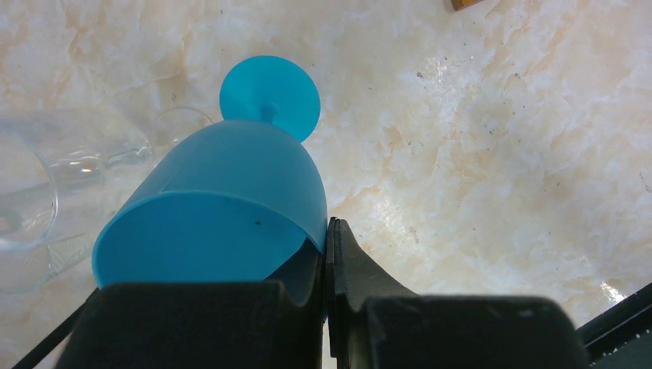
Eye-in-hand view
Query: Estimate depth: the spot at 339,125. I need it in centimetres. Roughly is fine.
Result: 30 cm
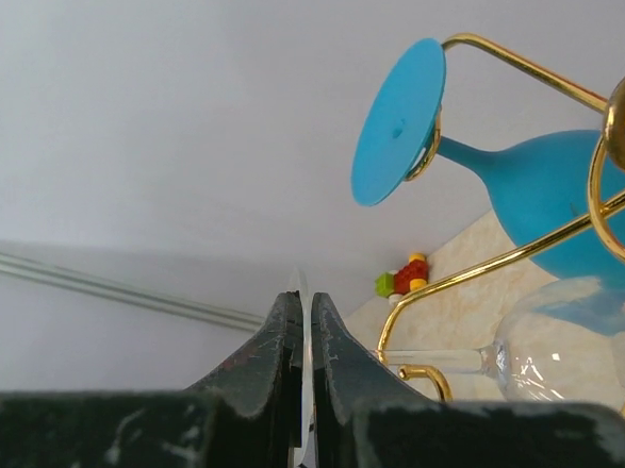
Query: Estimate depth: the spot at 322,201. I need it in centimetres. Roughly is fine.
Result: 69 cm
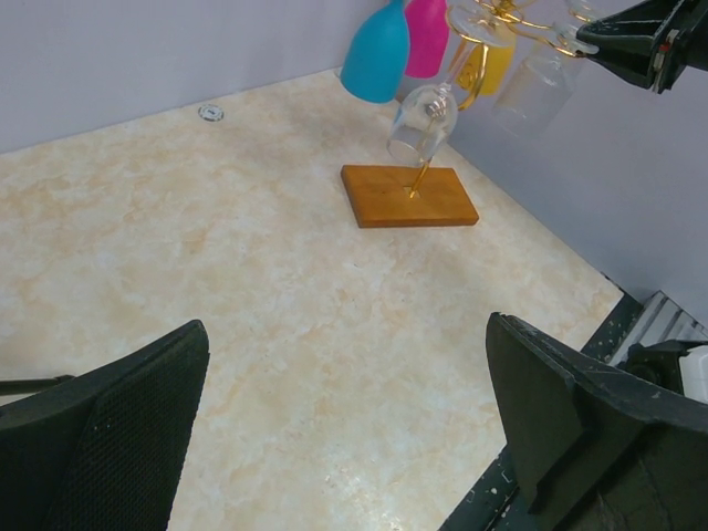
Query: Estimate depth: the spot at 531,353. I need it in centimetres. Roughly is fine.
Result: 11 cm
